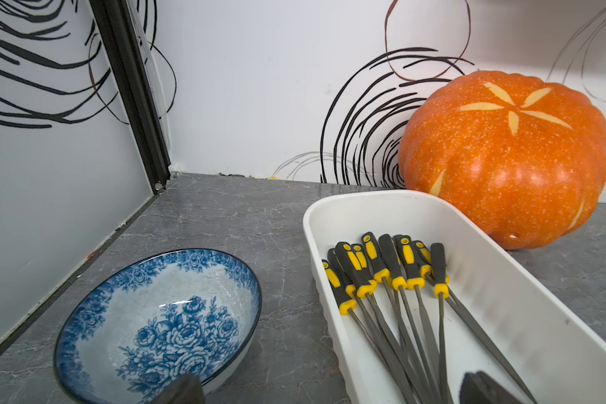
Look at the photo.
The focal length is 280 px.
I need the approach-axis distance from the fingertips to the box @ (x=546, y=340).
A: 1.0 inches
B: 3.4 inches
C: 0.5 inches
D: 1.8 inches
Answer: B
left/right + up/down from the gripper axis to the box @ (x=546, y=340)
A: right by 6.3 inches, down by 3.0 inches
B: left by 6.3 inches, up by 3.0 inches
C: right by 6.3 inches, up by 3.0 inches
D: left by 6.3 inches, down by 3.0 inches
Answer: A
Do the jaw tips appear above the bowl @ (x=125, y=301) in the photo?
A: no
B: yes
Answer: A
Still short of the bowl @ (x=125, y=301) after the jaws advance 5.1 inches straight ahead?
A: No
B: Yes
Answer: A
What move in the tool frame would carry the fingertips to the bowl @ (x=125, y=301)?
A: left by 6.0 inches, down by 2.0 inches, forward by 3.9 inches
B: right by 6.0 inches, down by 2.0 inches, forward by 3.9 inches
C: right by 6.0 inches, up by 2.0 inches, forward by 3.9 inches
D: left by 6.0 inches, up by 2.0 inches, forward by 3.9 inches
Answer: A
